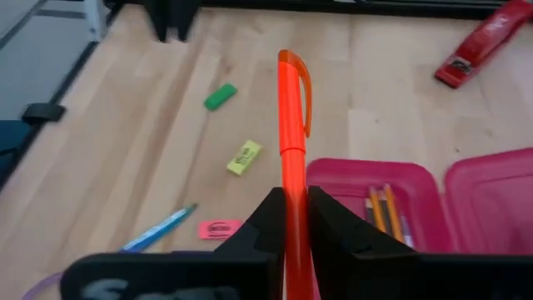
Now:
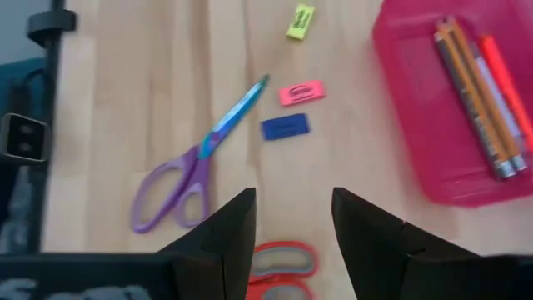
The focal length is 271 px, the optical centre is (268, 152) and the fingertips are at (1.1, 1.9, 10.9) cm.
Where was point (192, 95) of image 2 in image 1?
[124, 205]
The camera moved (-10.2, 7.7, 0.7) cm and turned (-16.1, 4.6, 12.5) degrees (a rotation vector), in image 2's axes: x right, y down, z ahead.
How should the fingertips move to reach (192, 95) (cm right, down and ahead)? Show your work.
Match in image 1: (124, 205)
Lens distortion: small
Without the rotation = (124, 205) rotated by (16.1, -4.6, -12.5) degrees = (107, 162)
Parallax in x = 107 - 192 = -85 px
Pixels from centre = 107 - 268 = -161 px
Depth = (focal length * move right - pixels from centre * move ahead) / parallax = (271 * (-10.2) - (-161) * 0.7) / (-85) = (-2764.2 - (-112.7)) / (-85) = -2651.5 / (-85) = 31.2 cm
Right of the camera = (x - centre x) * depth / focal length = (192 - 268) * 31.2 / 271 = -8.7 cm
Down from the camera = (y - centre y) * depth / focal length = (95 - 152) * 31.2 / 271 = -6.6 cm
From the fingertips = (right, down, depth) - fingertips = (-8.7, -6.6, 31.2) - (1.1, 1.9, 10.9) = (-9.8, -8.5, 20.3) cm
Between the fingers? no
